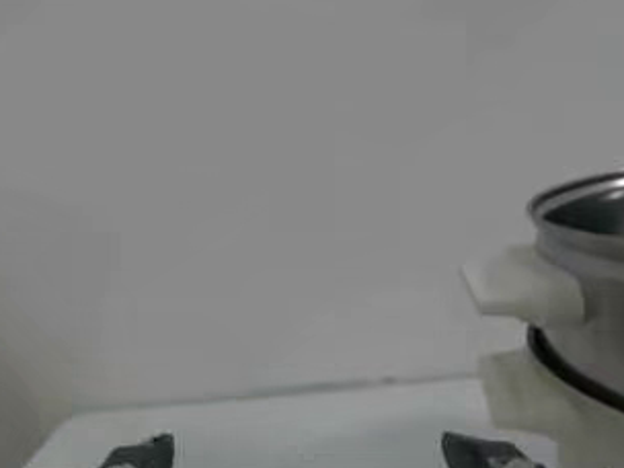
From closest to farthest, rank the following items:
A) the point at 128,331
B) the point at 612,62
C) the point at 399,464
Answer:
the point at 399,464
the point at 612,62
the point at 128,331

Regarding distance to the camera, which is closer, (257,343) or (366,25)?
(366,25)

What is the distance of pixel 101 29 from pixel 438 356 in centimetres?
46.4

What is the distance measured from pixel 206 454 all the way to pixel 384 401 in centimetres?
18.4

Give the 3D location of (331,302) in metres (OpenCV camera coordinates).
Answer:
(0.019, 0.071, 0.694)

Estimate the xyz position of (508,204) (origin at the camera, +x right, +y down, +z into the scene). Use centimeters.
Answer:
(18.8, -2.7, 67.0)

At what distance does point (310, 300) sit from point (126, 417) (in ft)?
0.76

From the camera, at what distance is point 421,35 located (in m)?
0.65

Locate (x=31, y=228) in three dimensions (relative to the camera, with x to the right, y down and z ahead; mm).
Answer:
(-293, -5, 692)

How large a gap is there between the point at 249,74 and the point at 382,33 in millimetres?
129

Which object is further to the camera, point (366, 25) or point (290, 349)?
point (290, 349)

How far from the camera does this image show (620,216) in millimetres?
433

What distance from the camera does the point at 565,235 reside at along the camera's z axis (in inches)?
11.89

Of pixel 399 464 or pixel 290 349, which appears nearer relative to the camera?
pixel 399 464

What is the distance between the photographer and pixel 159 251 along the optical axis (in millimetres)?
691

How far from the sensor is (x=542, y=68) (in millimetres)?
648

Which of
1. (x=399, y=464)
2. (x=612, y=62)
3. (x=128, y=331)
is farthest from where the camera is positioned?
(x=128, y=331)

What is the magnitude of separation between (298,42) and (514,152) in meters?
0.23

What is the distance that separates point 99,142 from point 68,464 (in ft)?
1.03

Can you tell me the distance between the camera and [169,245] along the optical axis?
0.69m

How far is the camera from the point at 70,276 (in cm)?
69.9

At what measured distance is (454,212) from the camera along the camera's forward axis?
0.67 m

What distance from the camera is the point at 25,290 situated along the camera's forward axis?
0.70 m
